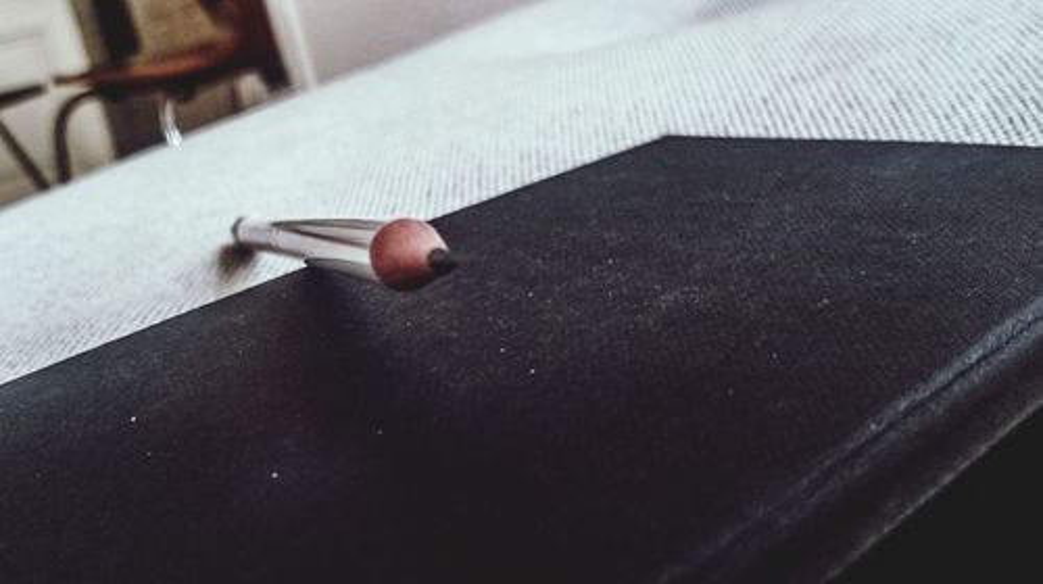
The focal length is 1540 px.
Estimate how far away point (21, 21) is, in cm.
522.0
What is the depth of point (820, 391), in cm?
59.1
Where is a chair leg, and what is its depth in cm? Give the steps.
Location: (63, 134)
Edge pixels: (59, 182), (76, 94)
Size in the image = √((76 - 59)² + (182 - 94)²) = 90 px
True size ≈ 21.0 cm
Depth = focal length × true size / size in the image = 1540 × 21.0 / 90 = 359.3 cm
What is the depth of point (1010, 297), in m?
0.639
